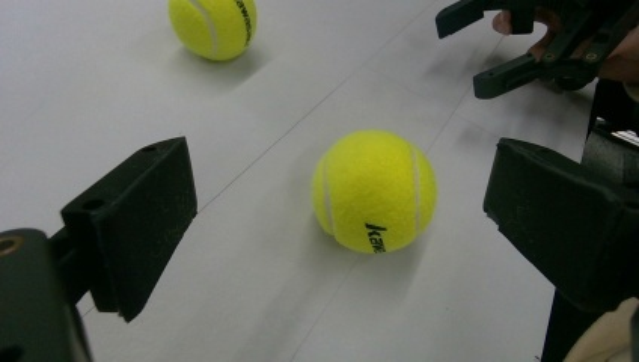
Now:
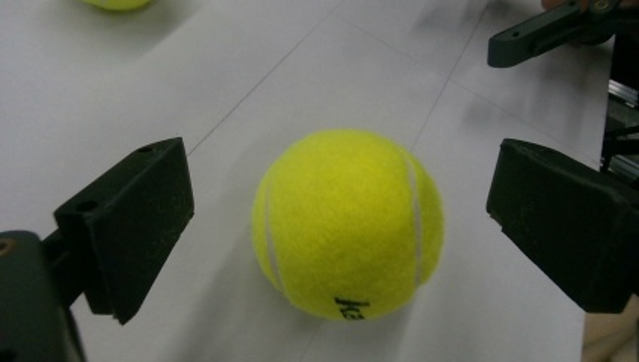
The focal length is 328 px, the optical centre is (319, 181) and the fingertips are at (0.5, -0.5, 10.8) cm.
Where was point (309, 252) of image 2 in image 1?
[351, 193]
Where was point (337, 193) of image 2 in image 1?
[368, 159]
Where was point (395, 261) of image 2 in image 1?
[402, 199]
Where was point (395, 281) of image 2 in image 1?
[402, 213]
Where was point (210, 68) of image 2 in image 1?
[276, 101]
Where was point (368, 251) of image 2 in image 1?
[386, 191]
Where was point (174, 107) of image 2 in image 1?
[250, 126]
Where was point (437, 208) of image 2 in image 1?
[432, 177]
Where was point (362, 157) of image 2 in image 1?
[383, 141]
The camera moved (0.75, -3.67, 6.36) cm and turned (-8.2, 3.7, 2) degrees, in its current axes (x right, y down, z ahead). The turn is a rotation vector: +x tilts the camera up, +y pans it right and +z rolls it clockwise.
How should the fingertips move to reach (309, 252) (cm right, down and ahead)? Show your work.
Match in image 1: (351, 193)
Lens distortion: small
Corrected for the turn = (351, 193) rotated by (8.2, -3.7, -2) degrees = (329, 145)
Disparity in y = 145 - 252 = -107 px
Pixels from centre = 145 - 181 = -36 px
Depth = (focal length * move down - pixels from centre * move ahead) / disparity = (328 * (-3.67) - (-36) * 6.36) / (-107) = (-1203.76 - (-228.96)) / (-107) = -974.8 / (-107) = 9.1 cm
Right of the camera = (x - centre x) * depth / focal length = (309 - 319) * 9.1 / 328 = -0.3 cm
Down from the camera = (y - centre y) * depth / focal length = (252 - 181) * 9.1 / 328 = 2.0 cm
Offset = (right, down, depth) - fingertips = (-0.3, 2.0, 9.1) - (0.5, -0.5, 10.8) = (-0.8, 2.5, -1.7) cm
Would closing now pinch that exact spot? no
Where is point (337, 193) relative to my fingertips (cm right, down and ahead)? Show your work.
Match in image 1: (368, 159)
Lens distortion: small
Corrected for the turn = (368, 159) rotated by (8.2, -3.7, -2) degrees = (346, 110)
Disparity in y = 110 - 193 = -83 px
Pixels from centre = 110 - 181 = -71 px
Depth = (focal length * move down - pixels from centre * move ahead) / disparity = (328 * (-3.67) - (-71) * 6.36) / (-83) = (-1203.76 - (-451.56)) / (-83) = -752.2 / (-83) = 9.1 cm
Right of the camera = (x - centre x) * depth / focal length = (337 - 319) * 9.1 / 328 = 0.5 cm
Down from the camera = (y - centre y) * depth / focal length = (193 - 181) * 9.1 / 328 = 0.3 cm
Offset = (right, down, depth) - fingertips = (0.5, 0.3, 9.1) - (0.5, -0.5, 10.8) = (0.0, 0.8, -1.7) cm
Would closing now pinch that exact spot? yes
